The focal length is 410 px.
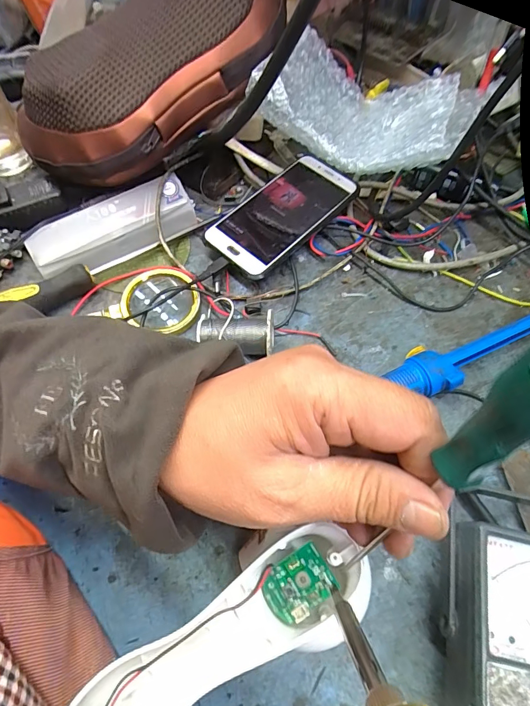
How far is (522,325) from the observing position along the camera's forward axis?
33.9cm

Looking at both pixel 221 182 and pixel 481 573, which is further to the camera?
pixel 221 182

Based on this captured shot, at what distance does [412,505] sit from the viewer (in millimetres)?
150

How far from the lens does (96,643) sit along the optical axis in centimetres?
22.5

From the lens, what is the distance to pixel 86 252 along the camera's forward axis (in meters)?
0.377

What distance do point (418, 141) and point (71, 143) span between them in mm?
288

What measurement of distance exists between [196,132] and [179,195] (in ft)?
0.189

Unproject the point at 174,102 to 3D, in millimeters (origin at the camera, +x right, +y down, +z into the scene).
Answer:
(-78, -216, 349)

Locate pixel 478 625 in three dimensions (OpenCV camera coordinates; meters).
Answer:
(0.112, 0.142, 0.212)

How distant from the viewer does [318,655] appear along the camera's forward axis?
0.253m

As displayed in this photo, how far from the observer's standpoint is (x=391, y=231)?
41.0 centimetres

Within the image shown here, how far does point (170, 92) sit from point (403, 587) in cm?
42.0

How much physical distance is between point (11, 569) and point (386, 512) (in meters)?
0.181

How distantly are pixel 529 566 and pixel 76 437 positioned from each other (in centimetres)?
25.3

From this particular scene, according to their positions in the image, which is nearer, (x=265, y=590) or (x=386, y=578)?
(x=265, y=590)

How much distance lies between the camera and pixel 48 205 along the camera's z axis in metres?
0.403

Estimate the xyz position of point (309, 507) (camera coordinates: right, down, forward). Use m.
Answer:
(0.016, 0.058, 0.151)

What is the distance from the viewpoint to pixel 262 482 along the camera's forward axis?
0.150 metres

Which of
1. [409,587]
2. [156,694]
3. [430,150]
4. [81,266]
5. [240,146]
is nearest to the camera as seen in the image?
[156,694]

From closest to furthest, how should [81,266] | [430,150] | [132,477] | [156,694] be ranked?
[132,477]
[156,694]
[430,150]
[81,266]

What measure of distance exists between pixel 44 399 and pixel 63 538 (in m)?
0.153

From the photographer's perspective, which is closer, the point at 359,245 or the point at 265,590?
the point at 265,590

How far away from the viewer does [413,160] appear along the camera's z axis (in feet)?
1.045
